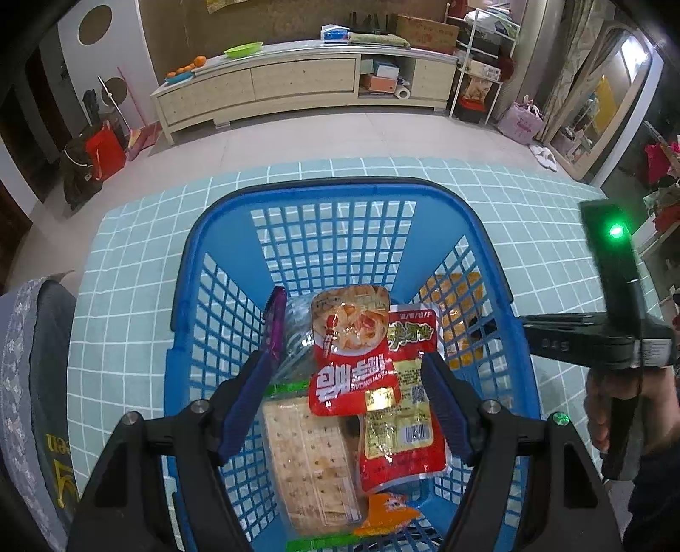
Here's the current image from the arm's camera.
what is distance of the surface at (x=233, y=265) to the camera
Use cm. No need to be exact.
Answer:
17
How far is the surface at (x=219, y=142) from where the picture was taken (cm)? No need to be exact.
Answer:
107
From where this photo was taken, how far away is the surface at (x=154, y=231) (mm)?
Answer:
307
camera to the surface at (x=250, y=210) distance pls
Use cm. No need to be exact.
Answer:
16
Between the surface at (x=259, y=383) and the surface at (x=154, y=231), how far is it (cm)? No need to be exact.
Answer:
34
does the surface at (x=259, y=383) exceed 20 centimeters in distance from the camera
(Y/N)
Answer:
N
